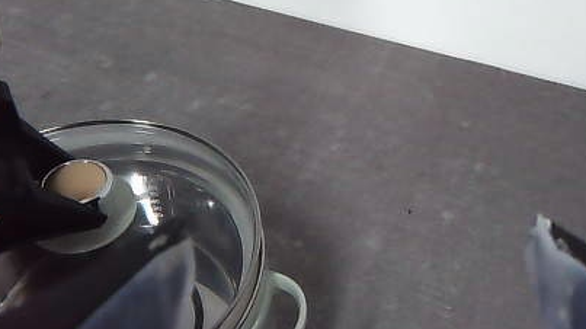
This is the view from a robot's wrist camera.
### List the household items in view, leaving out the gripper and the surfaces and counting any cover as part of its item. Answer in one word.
Pot

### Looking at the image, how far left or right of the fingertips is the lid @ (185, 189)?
left by 143 mm

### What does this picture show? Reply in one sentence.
A pot with a clear glass lid and a tan-topped knob sits on a grey surface, with parts of a gripper at the edges of the view.

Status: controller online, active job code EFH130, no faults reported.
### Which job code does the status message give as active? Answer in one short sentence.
The active job code is EFH130.

